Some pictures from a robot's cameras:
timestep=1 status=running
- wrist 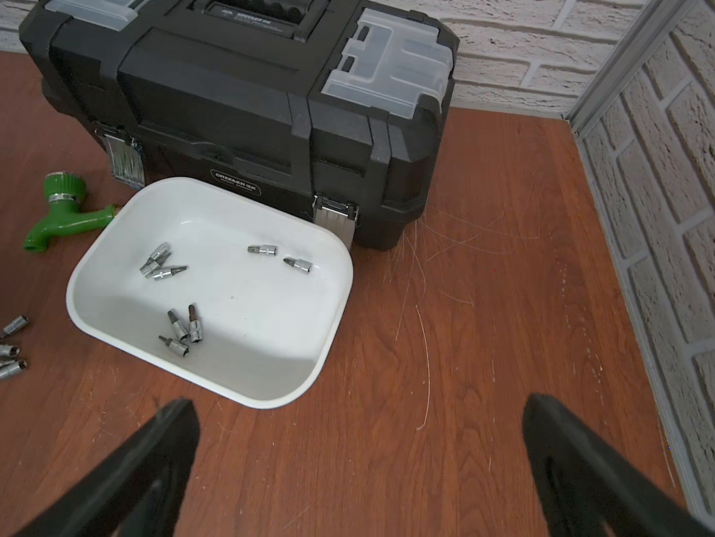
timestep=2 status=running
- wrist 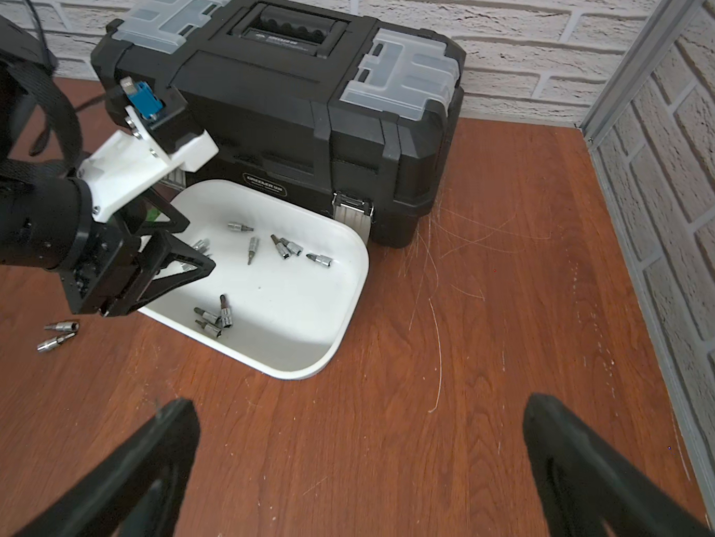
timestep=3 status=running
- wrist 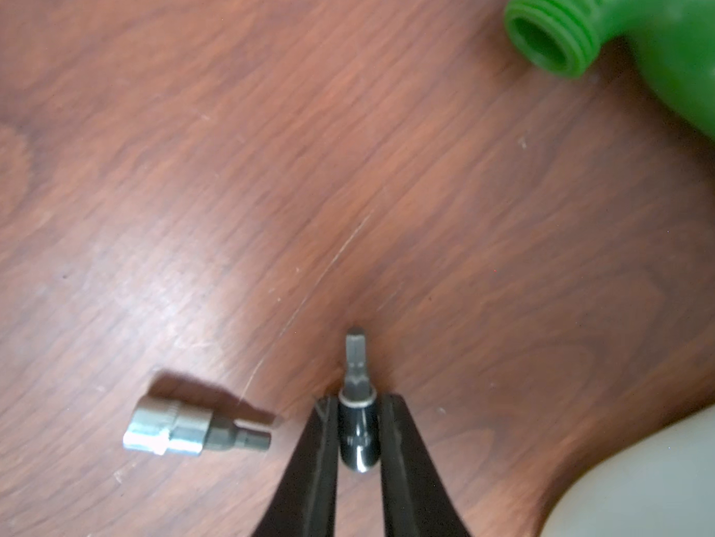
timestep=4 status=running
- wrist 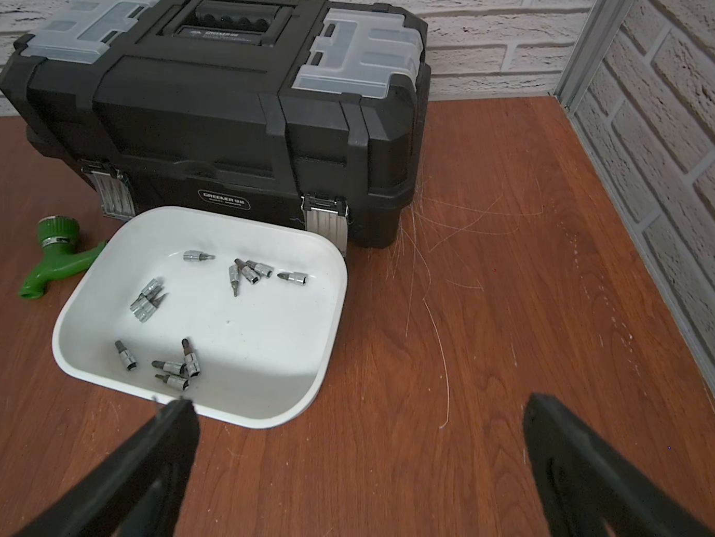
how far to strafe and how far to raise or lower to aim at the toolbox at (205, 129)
14.2 cm left, 1.6 cm up
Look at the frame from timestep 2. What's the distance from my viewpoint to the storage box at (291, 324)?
Approximately 39.5 cm
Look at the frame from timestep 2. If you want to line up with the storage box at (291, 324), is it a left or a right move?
Left
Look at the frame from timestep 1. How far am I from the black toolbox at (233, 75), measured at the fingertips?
Approximately 28.5 cm
